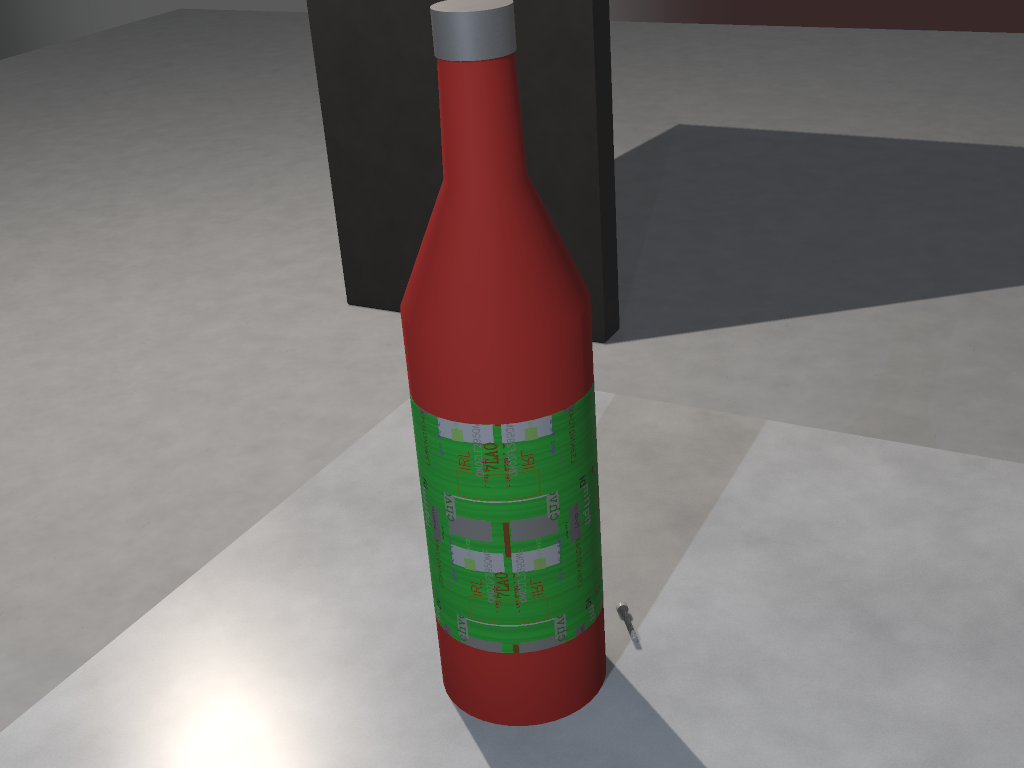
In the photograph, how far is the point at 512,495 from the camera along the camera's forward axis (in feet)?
1.646

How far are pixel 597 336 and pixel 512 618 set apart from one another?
1.820 metres

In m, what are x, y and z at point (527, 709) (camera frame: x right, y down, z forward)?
(0.007, 0.141, 0.550)

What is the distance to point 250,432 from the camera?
6.938ft

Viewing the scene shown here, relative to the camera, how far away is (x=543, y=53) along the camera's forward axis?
2.139 m

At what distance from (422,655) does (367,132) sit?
1.889 meters

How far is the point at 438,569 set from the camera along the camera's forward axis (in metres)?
0.539

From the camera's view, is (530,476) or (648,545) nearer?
(530,476)

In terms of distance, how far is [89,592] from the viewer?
5.665 feet

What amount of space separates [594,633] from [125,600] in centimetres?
128.9

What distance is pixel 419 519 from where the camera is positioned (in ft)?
2.333

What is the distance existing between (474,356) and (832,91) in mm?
3631

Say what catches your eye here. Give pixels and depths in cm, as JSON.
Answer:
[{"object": "bottle", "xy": [503, 403], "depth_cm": 48.4}]

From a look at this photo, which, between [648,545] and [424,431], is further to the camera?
[648,545]

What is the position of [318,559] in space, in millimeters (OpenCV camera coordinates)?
(-104, 94, 682)

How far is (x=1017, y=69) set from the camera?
12.945 ft

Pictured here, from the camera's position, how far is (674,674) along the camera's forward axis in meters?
0.578

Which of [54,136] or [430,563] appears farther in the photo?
[54,136]
